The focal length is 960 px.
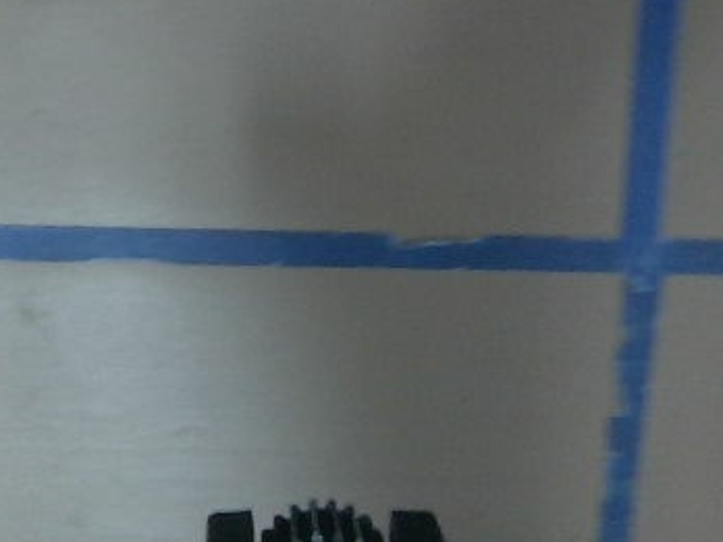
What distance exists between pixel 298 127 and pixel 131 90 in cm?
4.1

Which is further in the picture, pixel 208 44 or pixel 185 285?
pixel 185 285

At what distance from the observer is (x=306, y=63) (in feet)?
0.742

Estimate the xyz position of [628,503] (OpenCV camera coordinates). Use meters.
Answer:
(0.072, 0.064, 0.278)

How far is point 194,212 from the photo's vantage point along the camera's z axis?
23.8 centimetres

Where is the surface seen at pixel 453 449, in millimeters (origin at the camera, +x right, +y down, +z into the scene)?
(24, 48, 268)

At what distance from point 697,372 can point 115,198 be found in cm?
15.7

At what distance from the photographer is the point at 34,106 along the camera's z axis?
0.224 m

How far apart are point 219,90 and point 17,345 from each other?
87 millimetres

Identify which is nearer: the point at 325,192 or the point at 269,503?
the point at 325,192

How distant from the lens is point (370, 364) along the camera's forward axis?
10.10 inches

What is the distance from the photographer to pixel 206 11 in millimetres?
220

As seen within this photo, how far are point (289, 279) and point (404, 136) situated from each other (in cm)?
4.6

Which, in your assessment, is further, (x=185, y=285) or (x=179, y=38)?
(x=185, y=285)

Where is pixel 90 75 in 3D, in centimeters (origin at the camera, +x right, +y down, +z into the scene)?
(-6.4, -4.7, 22.3)

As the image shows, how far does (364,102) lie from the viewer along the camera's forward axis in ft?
0.758

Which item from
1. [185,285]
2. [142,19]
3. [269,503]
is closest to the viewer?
[142,19]

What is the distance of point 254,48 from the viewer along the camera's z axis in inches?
8.81

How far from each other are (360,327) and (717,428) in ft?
0.328

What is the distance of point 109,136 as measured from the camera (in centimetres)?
22.8

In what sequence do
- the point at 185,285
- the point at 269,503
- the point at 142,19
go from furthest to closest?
the point at 269,503, the point at 185,285, the point at 142,19

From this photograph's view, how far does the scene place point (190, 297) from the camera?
246 mm

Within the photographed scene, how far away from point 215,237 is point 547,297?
0.282 ft
